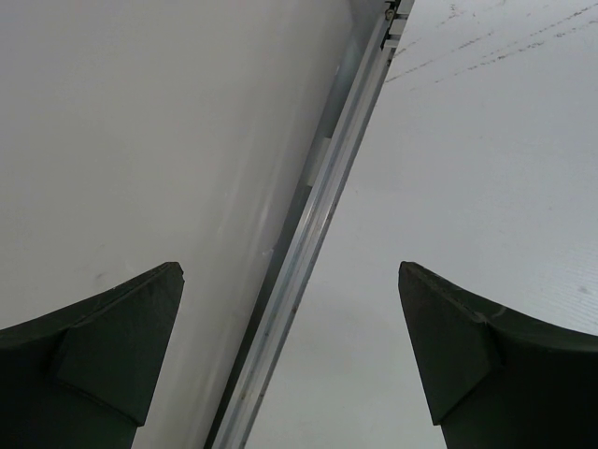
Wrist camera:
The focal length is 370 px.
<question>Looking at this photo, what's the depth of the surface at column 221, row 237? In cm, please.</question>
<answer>about 40.5 cm</answer>
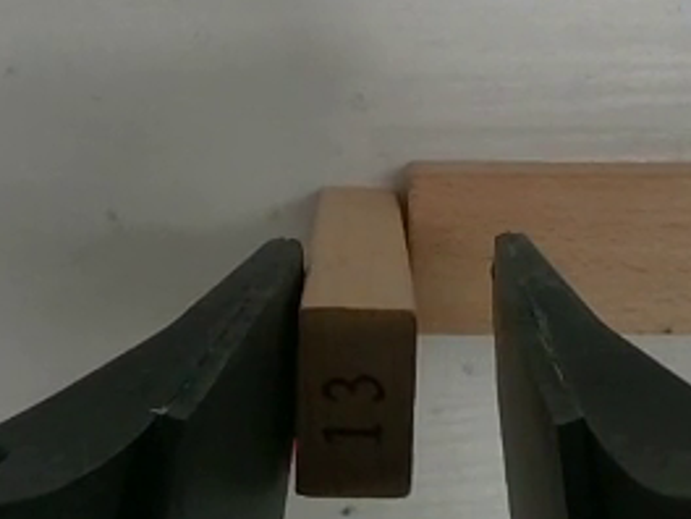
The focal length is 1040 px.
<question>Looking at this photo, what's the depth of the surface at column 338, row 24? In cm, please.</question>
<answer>about 19.1 cm</answer>
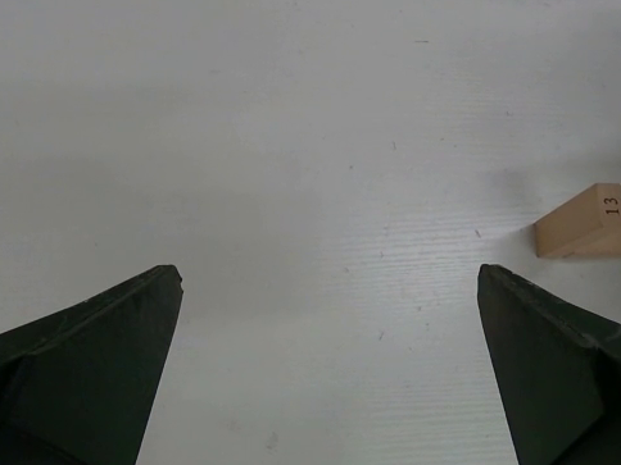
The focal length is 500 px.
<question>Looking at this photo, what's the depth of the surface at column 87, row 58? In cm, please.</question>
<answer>about 34.5 cm</answer>
